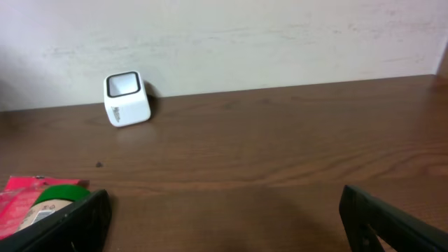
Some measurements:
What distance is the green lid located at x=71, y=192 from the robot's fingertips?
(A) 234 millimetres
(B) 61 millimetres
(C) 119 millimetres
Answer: (A) 234 millimetres
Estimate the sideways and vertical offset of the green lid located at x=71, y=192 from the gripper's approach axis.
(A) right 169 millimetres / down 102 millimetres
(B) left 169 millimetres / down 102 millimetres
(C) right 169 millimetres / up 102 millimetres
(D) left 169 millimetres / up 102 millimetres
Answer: (B) left 169 millimetres / down 102 millimetres
